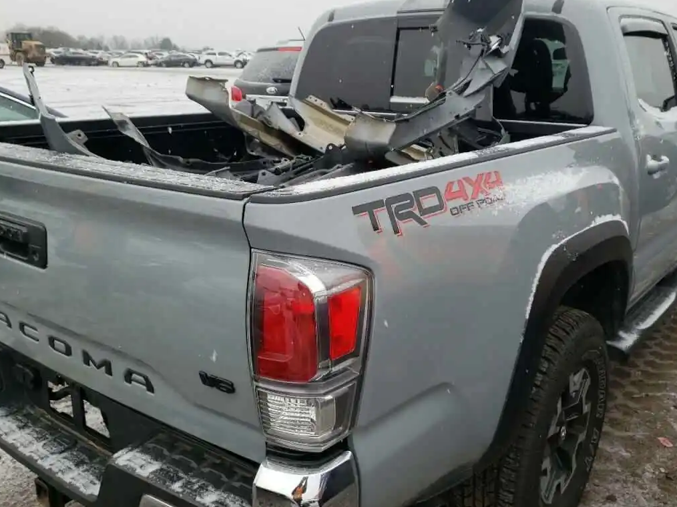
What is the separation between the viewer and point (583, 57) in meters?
2.82

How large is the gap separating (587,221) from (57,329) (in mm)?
1794

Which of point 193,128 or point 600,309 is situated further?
point 193,128

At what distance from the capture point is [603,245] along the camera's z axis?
2435mm

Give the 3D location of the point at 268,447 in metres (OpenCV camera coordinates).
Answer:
(-0.16, 0.46, 1.57)

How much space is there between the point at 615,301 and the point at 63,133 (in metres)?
2.37

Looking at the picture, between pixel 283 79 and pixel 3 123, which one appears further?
pixel 283 79

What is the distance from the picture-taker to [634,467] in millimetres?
2998

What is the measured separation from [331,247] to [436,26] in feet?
6.26

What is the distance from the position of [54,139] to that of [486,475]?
2.01 m

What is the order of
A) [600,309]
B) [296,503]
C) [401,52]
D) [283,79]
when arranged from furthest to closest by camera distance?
[283,79]
[401,52]
[600,309]
[296,503]

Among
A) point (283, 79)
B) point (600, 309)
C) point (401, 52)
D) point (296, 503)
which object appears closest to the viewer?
point (296, 503)

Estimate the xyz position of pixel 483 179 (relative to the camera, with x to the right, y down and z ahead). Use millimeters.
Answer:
(416, -211, 1878)

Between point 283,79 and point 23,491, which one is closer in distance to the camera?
point 23,491

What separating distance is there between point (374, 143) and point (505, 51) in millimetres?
839

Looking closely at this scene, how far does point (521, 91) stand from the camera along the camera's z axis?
307cm

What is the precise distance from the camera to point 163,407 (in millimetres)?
1780

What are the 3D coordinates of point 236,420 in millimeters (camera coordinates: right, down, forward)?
(-248, 409, 1627)

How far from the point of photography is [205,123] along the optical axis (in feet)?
12.2

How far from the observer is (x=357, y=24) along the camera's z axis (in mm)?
3586

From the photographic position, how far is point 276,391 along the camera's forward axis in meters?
1.50

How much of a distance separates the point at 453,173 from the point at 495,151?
0.98 ft

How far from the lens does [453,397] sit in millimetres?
1808
